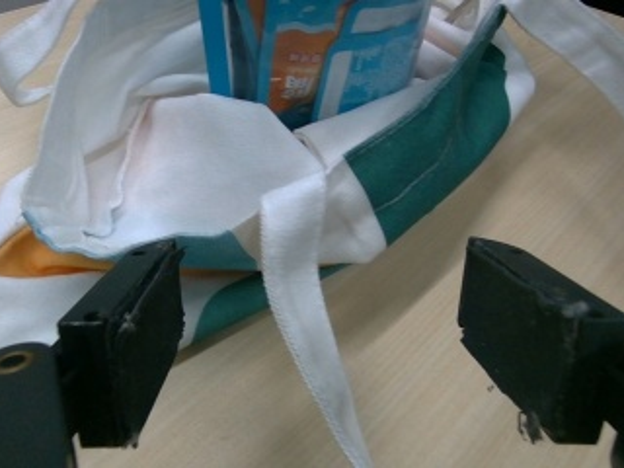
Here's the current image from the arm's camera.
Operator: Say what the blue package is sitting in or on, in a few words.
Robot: In the white, green and orange fabric
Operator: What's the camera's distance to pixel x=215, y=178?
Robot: 18.2 cm.
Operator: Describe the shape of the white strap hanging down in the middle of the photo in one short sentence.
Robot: It is a long, narrow, flat strip with a slight bend.
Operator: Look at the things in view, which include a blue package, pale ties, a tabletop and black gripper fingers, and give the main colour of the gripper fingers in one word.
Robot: Black
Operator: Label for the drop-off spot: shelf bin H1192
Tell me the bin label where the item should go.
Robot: H1192
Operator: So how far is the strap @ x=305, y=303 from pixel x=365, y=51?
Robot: 11.8 cm.
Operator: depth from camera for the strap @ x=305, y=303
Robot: 13.4 cm.
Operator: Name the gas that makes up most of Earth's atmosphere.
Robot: Nitrogen
